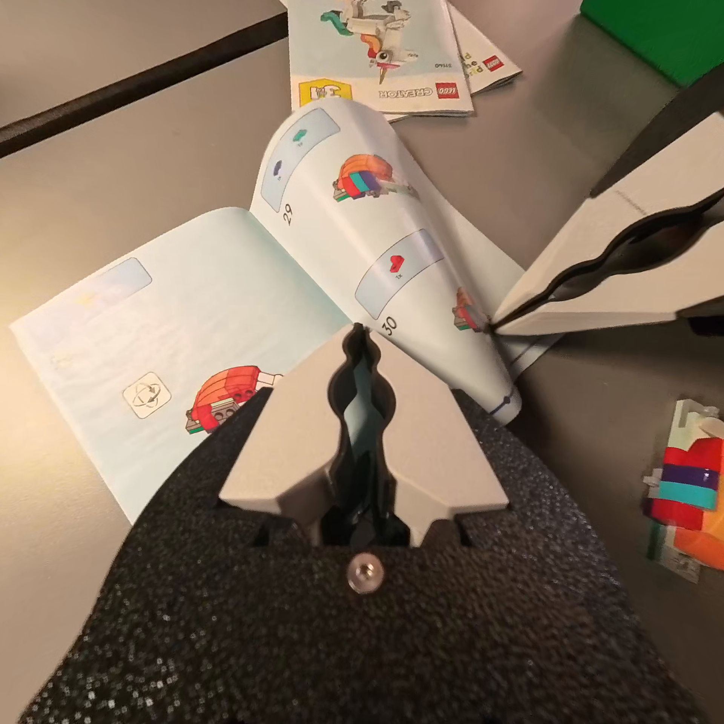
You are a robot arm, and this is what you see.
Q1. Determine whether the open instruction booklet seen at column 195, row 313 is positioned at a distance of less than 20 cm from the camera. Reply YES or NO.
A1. YES.

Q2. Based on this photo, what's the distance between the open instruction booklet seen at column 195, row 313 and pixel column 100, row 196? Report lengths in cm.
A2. About 10.3 cm.

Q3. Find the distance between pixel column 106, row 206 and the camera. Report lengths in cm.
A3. About 17.0 cm.

